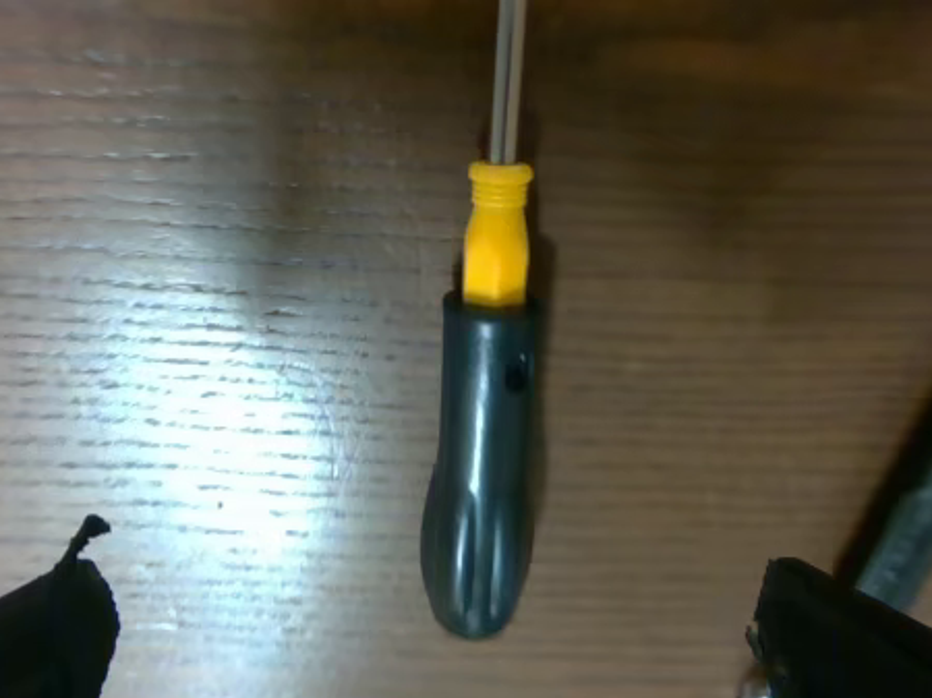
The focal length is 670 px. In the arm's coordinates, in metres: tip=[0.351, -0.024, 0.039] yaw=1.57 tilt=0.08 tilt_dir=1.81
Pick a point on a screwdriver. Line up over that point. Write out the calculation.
Screwdriver: at (479, 516)
Going straight down, the gripper lands at: (411, 436)
Gap right in the picture ~ 0.012 m
Gap up in the picture ~ -0.008 m
Picture right, in the arm's axes = (cos(yaw), sin(yaw)) = (cos(1.57), sin(1.57)) = (0.001, 1.000)
Picture up, in the arm's axes = (-sin(yaw), cos(yaw)) = (-1.000, 0.001)
Move = gap right * picture right + gap up * picture up = 0.012 * (0.001, 1.000) + (-0.008) * (-1.000, 0.001) = (0.008, 0.012) m
New position = tip + move = (0.351, -0.024) + (0.008, 0.012) = (0.359, -0.012) m
Length of the move = sqrt(0.008**2 + 0.012**2) = 0.014 m
Already lined up (within 0.02 m)? 0.014 < 0.02, so yes
